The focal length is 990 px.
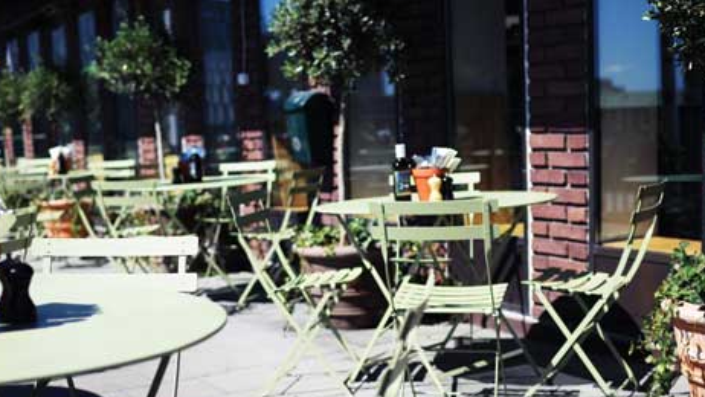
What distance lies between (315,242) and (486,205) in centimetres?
231

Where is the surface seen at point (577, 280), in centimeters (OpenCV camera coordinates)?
(97, 35, 435)

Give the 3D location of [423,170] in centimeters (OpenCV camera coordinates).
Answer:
(31, -12, 440)

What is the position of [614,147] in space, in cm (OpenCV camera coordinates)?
(139, -27, 536)

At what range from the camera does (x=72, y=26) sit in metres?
12.2

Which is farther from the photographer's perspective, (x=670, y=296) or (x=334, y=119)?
(x=334, y=119)

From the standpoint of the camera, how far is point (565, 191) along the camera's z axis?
5163 mm

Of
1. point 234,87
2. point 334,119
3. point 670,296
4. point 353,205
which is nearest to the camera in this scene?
point 670,296

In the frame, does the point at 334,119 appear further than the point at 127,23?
No

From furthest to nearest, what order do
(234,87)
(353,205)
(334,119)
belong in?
(234,87), (334,119), (353,205)

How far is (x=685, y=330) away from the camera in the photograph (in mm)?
3599

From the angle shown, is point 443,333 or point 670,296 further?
point 443,333

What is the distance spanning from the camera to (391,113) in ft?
22.0

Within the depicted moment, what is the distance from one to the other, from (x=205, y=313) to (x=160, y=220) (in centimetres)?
542

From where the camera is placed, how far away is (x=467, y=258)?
5681mm

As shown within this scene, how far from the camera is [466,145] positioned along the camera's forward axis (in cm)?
620

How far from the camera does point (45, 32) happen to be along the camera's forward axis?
13.4m

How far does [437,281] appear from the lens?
19.0 feet

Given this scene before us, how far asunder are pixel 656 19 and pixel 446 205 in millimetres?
1002

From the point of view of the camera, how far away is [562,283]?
4.32 meters

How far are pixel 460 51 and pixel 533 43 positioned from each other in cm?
90

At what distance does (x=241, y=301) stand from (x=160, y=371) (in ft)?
13.3

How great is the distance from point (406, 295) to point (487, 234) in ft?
1.95
